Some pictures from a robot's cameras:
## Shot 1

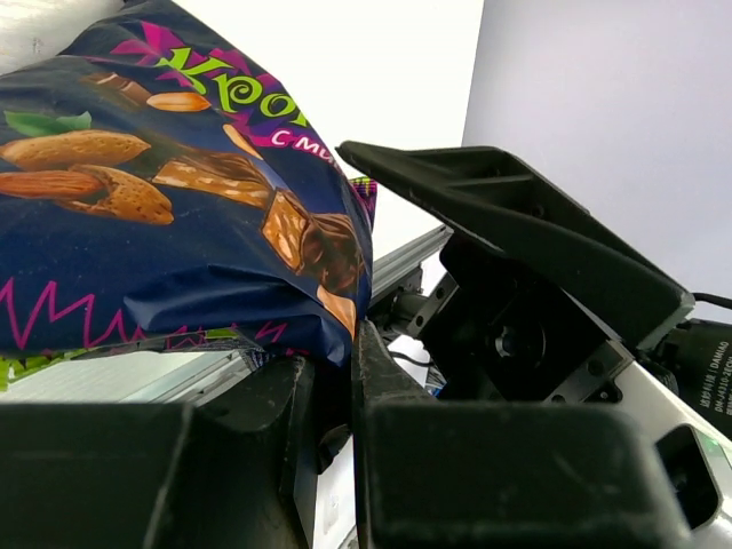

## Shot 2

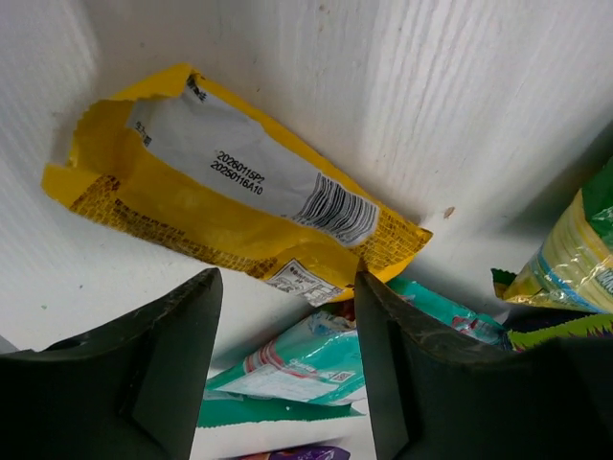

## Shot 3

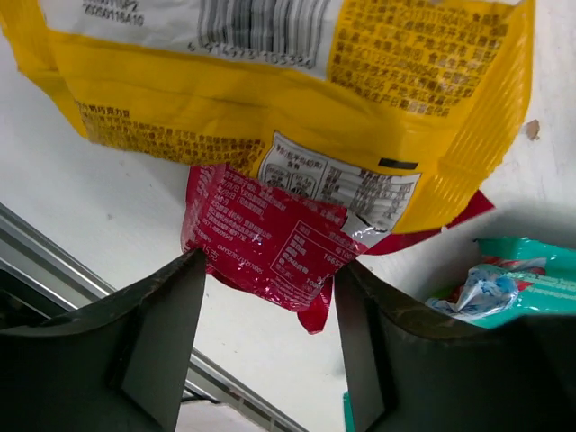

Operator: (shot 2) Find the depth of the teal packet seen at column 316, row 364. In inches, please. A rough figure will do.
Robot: 8
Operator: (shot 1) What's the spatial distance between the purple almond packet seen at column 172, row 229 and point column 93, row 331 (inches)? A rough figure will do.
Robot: 1
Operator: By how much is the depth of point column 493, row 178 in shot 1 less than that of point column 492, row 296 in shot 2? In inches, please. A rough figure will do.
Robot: 2
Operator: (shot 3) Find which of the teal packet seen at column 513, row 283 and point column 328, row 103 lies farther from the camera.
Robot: teal packet seen at column 513, row 283
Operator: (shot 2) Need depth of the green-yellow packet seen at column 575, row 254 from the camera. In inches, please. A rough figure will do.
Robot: 5
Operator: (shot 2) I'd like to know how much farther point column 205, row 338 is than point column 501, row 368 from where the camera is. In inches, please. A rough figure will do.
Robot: 3
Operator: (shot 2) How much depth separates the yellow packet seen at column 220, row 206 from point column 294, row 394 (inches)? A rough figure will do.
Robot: 5
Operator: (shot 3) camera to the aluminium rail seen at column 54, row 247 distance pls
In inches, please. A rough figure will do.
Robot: 7
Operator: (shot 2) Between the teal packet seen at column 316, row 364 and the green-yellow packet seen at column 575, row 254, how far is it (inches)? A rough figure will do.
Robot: 5
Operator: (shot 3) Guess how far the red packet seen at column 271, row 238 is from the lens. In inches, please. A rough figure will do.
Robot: 5
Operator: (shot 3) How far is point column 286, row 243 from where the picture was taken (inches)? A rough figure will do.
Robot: 5
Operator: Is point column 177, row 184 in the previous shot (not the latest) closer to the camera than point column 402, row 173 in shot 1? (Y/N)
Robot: Y
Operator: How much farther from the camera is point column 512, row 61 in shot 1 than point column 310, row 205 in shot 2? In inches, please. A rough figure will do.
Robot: 24
